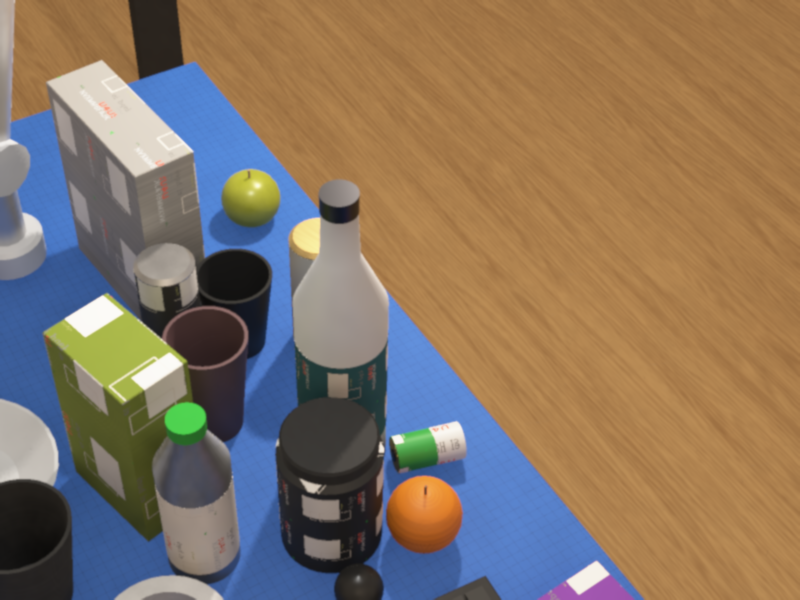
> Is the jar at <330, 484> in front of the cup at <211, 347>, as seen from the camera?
Yes.
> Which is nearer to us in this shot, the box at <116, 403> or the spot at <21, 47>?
box at <116, 403>
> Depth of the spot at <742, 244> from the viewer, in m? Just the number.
2.69
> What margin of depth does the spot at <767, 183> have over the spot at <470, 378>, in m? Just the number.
0.38
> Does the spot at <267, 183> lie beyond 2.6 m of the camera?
No.
